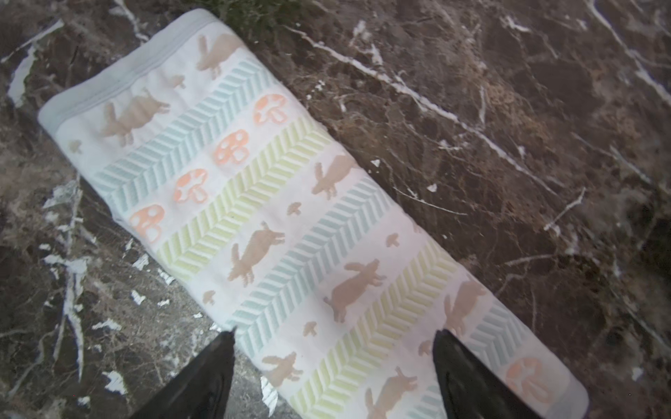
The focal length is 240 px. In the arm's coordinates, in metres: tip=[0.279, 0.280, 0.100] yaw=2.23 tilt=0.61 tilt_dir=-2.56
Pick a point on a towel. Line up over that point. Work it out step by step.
Towel: pixel (217, 172)
Spot straight below the gripper: (326, 305)
Gap right in the image ~ -0.079 m
Gap up in the image ~ 0.086 m
Image right, in the arm's axes = (cos(yaw), sin(yaw)) = (cos(2.23), sin(2.23)) = (-0.612, 0.790)
Image up, in the arm's axes = (-sin(yaw), cos(yaw)) = (-0.790, -0.612)
Move = gap right * image right + gap up * image up = -0.079 * (-0.612, 0.790) + 0.086 * (-0.790, -0.612) = (-0.020, -0.115) m
Goal = tip + move = (0.279, 0.280) + (-0.020, -0.115) = (0.259, 0.165) m
Length of the move = sqrt((-0.020)**2 + (-0.115)**2) = 0.117 m
Lined up before the move (within 0.02 m)? 0.117 >= 0.02, so no
